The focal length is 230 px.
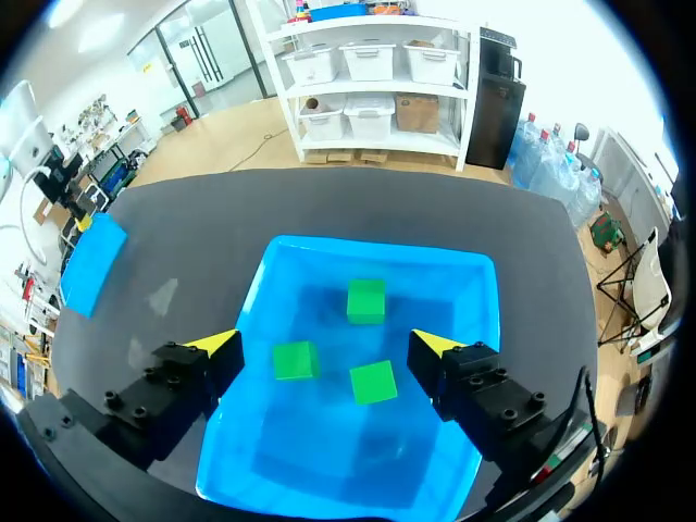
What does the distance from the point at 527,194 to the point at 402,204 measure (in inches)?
8.29

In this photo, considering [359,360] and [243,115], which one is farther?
[243,115]

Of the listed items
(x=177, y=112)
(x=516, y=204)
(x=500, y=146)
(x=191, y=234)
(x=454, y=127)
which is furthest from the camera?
(x=177, y=112)

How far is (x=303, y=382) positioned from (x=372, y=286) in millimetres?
104

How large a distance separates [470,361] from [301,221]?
0.245 m

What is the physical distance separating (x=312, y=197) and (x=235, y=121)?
2.975 meters

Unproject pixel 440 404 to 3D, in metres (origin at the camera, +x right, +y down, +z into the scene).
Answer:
(0.045, 0.064, 0.074)

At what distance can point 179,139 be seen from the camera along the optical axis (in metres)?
2.735

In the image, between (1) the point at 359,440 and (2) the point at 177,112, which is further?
(2) the point at 177,112

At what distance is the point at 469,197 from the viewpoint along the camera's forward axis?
0.849 feet

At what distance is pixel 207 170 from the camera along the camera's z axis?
186.1 cm

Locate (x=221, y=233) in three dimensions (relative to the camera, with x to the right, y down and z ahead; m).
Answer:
(-0.160, -0.029, 0.298)

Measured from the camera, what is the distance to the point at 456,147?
1.182 metres

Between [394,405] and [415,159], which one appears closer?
[394,405]

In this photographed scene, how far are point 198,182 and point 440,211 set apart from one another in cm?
44.0

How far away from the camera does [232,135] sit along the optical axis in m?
2.169

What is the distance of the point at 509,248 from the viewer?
0.210m

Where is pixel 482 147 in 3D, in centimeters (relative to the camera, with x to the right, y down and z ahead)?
(95.7, -68.9, 114.6)

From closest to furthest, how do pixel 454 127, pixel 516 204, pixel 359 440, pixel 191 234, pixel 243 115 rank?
1. pixel 359 440
2. pixel 516 204
3. pixel 191 234
4. pixel 454 127
5. pixel 243 115

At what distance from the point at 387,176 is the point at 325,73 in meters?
1.173

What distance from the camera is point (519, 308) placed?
6.85 inches

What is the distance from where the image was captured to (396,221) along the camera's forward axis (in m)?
0.256

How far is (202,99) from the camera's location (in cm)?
289.8
